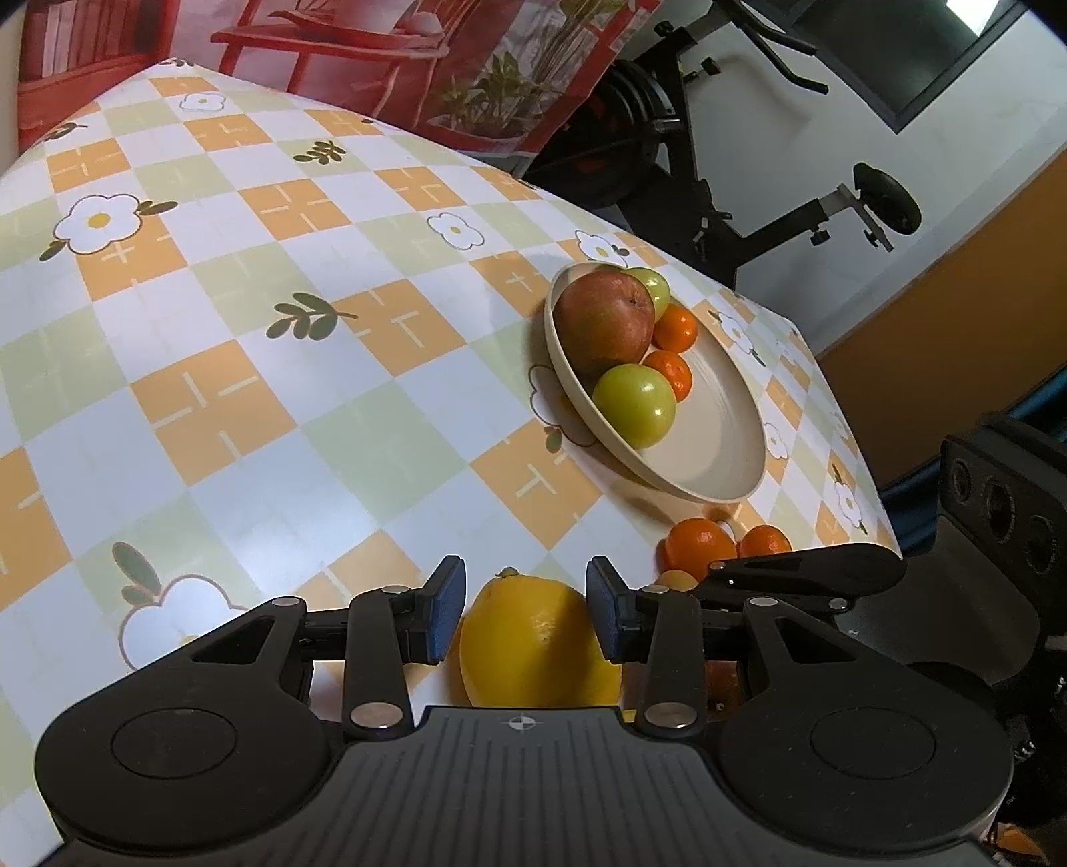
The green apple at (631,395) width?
4.6 centimetres.
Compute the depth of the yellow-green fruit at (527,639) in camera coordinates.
13.8 centimetres.
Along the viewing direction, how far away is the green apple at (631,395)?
25.3 centimetres.
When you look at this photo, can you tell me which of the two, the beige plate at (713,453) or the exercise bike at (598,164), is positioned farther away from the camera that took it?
The exercise bike.
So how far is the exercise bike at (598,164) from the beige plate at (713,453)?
119.6 centimetres.
